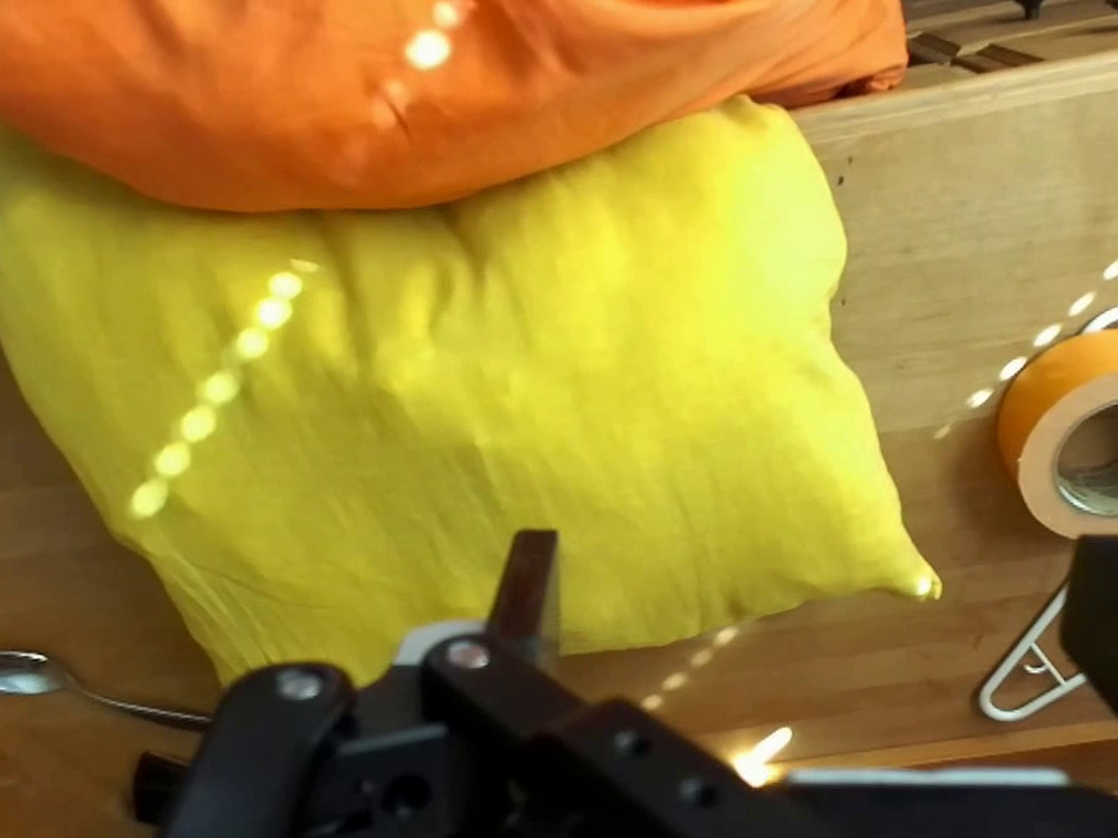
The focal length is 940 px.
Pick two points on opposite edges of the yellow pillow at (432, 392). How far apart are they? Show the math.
True size ≈ 41.5 cm
Endpoints: (28, 400), (859, 385)
Size in pixels = √((859 - 28)² + (400 - 385)²) = 831 px
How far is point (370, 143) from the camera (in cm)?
36.0
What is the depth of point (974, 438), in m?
0.584
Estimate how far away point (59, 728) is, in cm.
70.0
